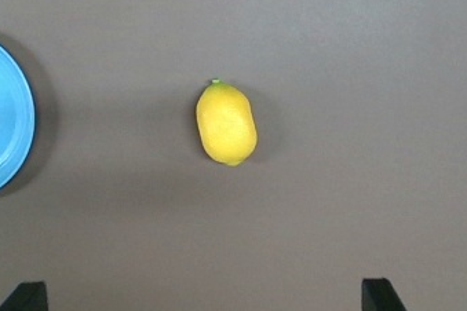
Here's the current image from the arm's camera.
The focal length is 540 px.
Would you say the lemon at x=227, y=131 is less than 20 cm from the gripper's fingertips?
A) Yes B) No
B
